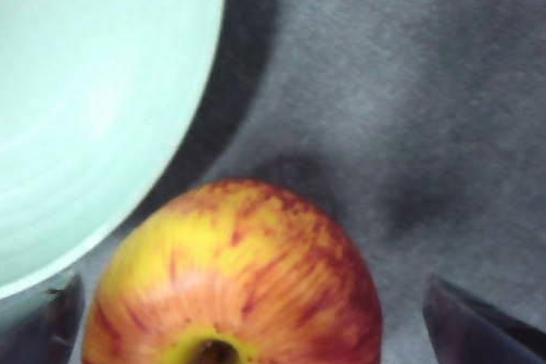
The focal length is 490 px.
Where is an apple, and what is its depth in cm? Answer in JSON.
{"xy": [231, 313], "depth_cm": 9.5}
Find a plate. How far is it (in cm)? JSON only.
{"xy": [29, 98], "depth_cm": 16.3}
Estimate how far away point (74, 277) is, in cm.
12.6
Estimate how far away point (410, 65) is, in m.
0.149
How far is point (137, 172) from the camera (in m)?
0.145
